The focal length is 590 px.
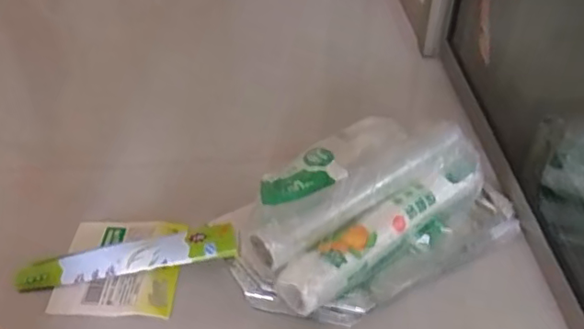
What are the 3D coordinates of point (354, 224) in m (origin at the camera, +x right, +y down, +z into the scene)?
(0.070, 0.067, 0.668)

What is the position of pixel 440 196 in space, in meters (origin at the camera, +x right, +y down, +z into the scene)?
(0.180, 0.038, 0.724)

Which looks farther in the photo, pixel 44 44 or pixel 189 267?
pixel 44 44

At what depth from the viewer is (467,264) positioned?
0.710m

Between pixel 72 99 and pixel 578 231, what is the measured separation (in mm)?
1697

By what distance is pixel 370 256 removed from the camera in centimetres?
64.1

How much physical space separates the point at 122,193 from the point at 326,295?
1.576m

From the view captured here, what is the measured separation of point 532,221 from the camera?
2.411ft

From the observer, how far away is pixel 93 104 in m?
2.021

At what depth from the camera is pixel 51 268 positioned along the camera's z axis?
2.227 feet

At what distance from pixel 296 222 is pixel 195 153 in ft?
4.663

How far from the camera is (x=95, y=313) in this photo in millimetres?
656

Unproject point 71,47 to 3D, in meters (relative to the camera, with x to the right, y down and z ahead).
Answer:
(-0.727, -0.386, 1.943)

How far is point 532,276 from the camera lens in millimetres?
701

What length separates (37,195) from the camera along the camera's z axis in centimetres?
202.7

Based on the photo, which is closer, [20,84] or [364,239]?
[364,239]

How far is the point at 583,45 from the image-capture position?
113.2 cm

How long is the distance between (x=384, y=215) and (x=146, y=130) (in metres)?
1.453

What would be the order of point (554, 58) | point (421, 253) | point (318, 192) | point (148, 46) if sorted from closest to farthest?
point (318, 192) → point (421, 253) → point (554, 58) → point (148, 46)

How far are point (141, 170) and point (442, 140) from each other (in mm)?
1466

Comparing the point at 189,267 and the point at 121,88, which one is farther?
the point at 121,88

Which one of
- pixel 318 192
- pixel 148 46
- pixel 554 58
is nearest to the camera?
pixel 318 192

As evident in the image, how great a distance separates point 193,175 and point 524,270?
1452 millimetres
